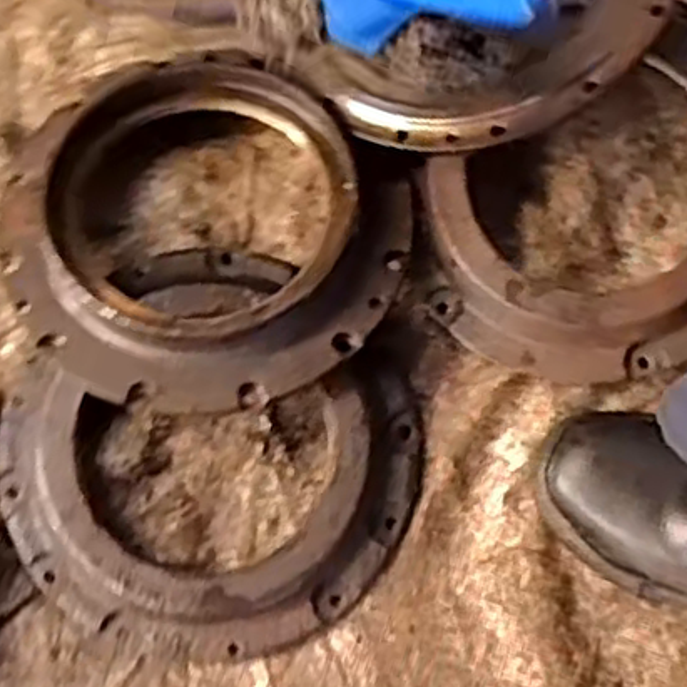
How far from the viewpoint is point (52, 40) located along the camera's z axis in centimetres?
68.5

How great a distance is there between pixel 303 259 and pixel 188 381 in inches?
4.84

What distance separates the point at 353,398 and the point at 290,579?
0.11m

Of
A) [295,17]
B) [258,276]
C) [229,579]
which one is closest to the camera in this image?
[295,17]

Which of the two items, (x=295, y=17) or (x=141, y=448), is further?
(x=141, y=448)

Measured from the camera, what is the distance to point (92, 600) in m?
0.58

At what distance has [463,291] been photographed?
0.63 m

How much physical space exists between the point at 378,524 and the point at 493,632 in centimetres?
9.3

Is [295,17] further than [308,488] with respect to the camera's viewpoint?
No

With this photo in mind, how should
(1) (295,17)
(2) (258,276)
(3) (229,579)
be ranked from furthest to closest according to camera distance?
(2) (258,276) → (3) (229,579) → (1) (295,17)

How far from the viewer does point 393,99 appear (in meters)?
0.63

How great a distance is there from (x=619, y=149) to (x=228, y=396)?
29.9 cm

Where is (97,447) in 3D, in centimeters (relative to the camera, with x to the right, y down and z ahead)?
(-14.9, 6.4, 61.5)

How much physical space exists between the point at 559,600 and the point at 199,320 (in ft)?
0.88

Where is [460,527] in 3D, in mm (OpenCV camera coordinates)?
(71, 112, 612)

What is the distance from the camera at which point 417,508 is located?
0.61m

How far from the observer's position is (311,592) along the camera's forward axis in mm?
589

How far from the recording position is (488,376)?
0.64 metres

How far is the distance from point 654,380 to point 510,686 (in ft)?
0.67

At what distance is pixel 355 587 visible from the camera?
597 millimetres

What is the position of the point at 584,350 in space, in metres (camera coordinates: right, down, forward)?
(0.144, 0.005, 0.616)

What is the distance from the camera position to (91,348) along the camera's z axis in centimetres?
59.3
